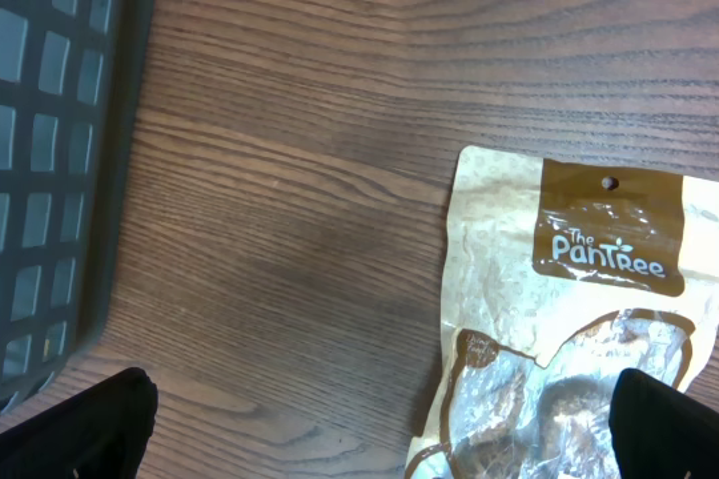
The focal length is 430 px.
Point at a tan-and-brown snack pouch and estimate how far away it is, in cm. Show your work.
Pixel: (606, 257)
Endpoints: (440, 308), (710, 353)
Apparent size = √((710 − 440)² + (353 − 308)²) = 274 px
Real size ≈ 13.8 cm
Depth = focal length × real size / apparent size = 430 × 13.8 / 274 = 21.7 cm
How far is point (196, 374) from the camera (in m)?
0.28
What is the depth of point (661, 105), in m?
0.22
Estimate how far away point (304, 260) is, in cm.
26.1
